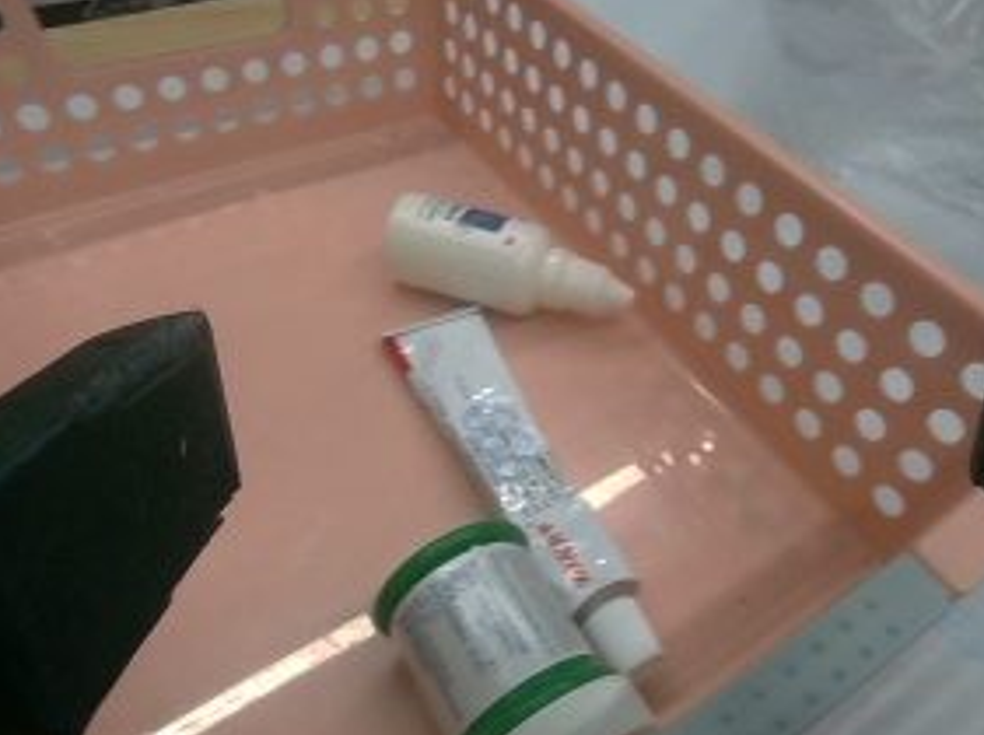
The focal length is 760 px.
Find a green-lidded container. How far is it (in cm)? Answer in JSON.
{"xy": [534, 708], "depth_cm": 14.4}
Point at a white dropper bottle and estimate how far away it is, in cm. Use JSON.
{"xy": [463, 253], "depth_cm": 24.2}
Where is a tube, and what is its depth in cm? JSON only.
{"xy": [442, 351], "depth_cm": 23.9}
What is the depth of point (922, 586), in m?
0.12
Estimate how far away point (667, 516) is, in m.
0.21
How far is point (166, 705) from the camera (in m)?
0.17
